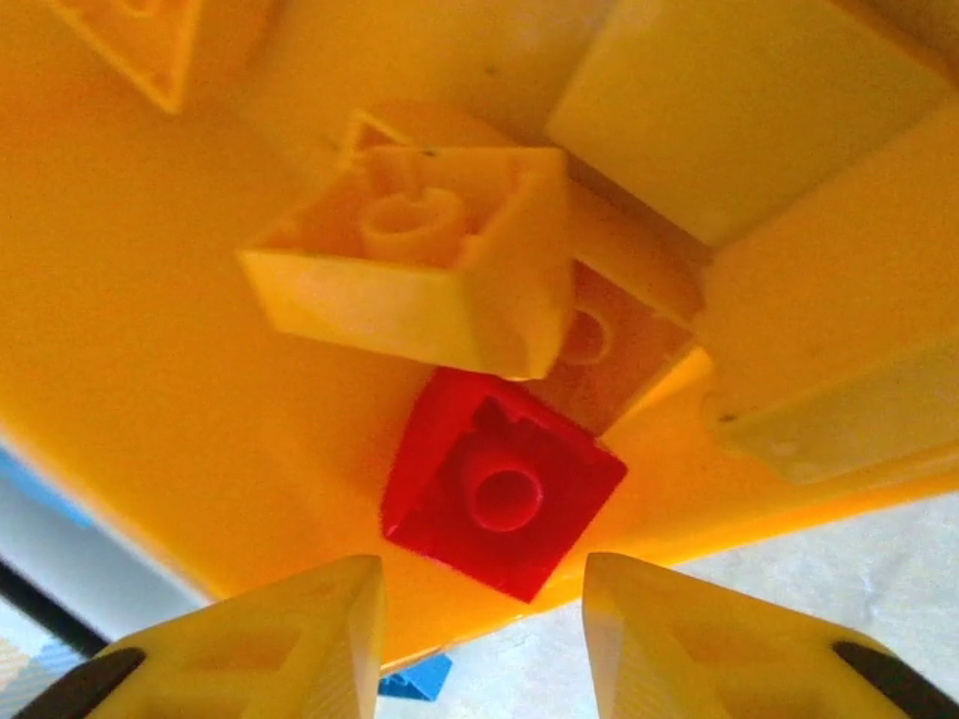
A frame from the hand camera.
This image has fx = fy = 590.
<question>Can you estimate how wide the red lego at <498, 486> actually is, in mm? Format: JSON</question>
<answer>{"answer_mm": 38}</answer>
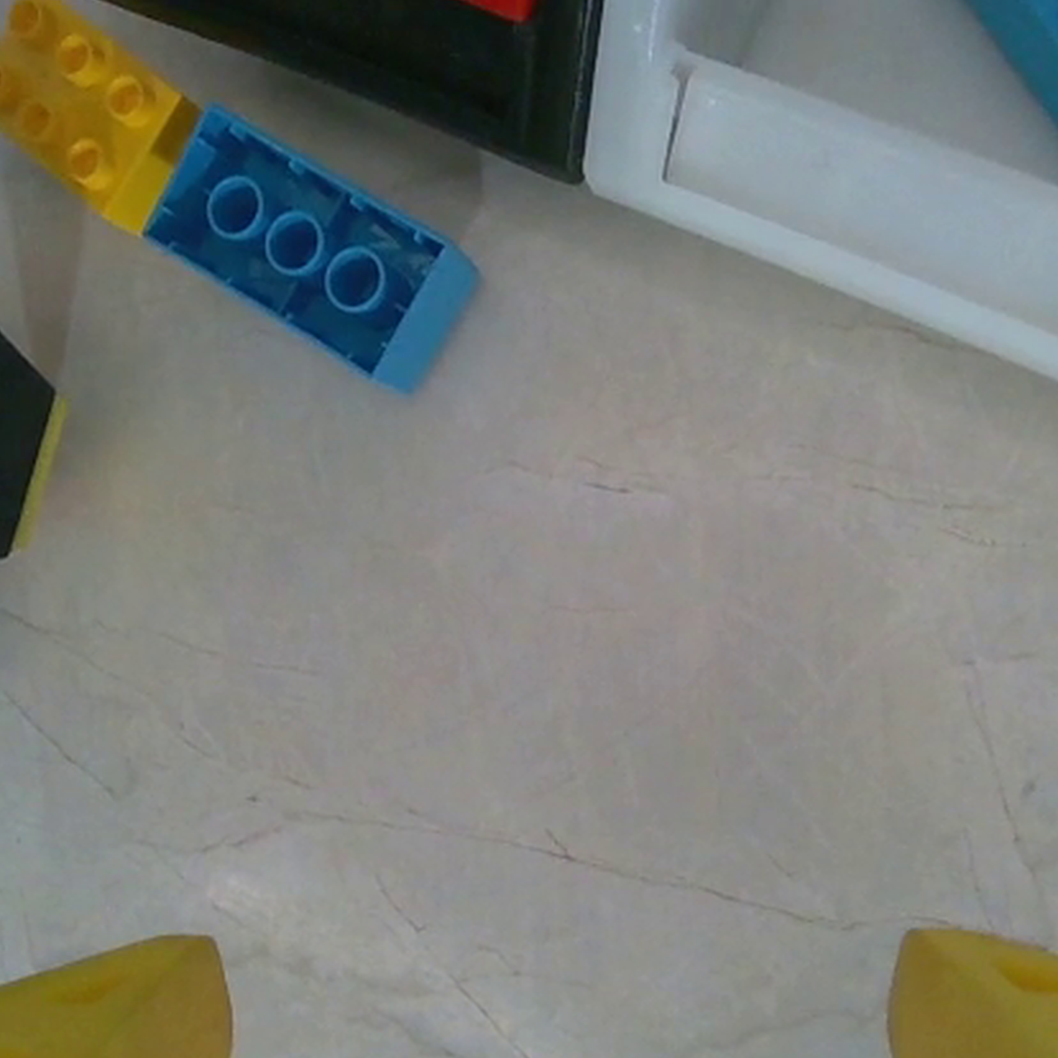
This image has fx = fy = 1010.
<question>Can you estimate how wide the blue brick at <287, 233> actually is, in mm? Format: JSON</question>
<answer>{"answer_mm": 31}</answer>
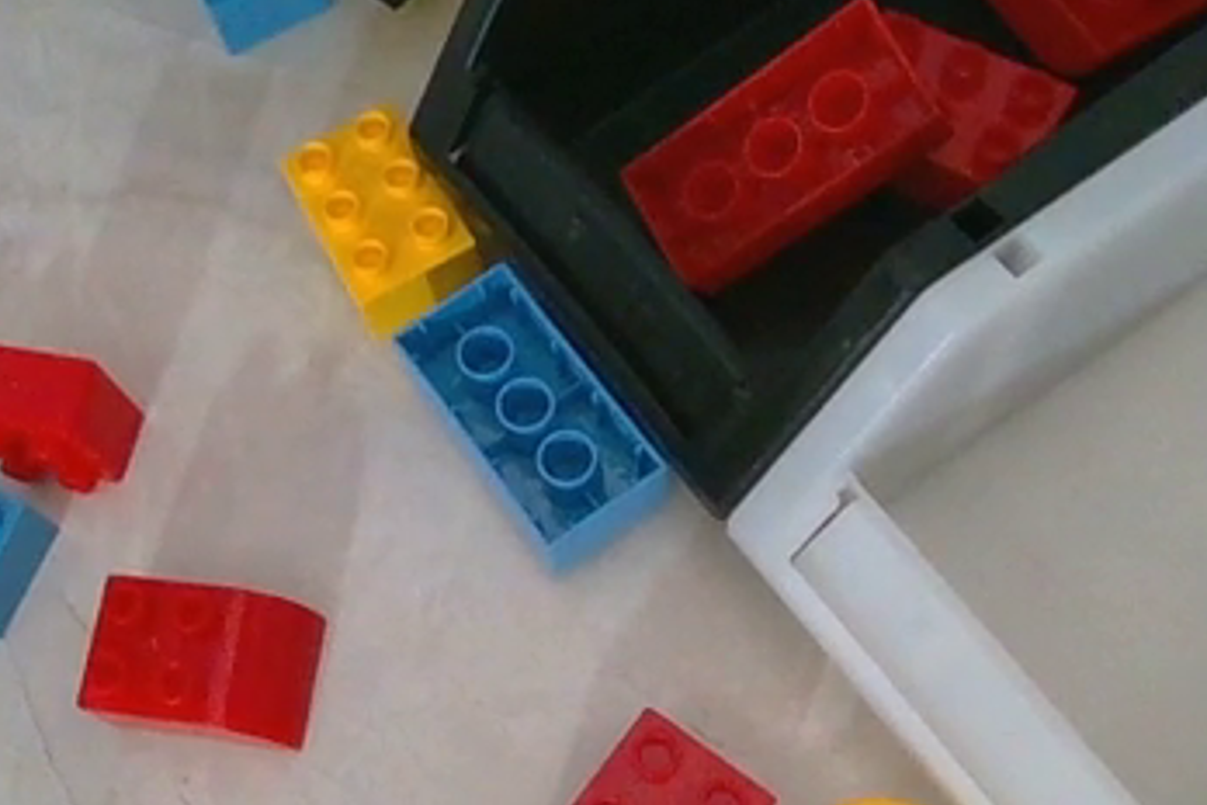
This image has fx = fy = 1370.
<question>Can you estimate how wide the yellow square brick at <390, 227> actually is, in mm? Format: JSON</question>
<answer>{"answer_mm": 31}</answer>
